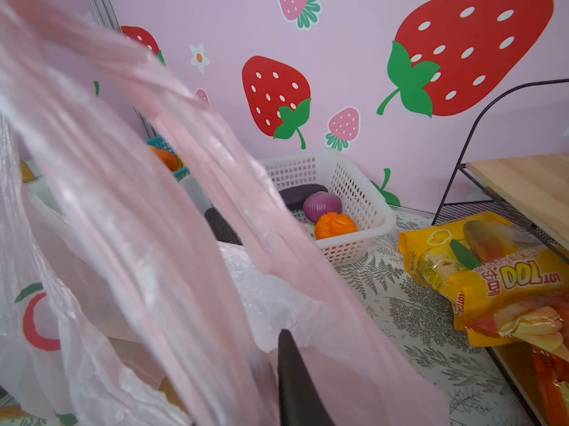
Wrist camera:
Is the purple onion located at column 322, row 202 currently positioned left of the claw? Reply YES or NO.
=> NO.
Gripper stays still; the lumpy orange toy vegetable located at column 334, row 225 moves. Left or right in the image to align?
=> Left.
Which direction, right or left, takes the gripper closer to the dark purple vegetable located at column 296, row 193?
=> Right.
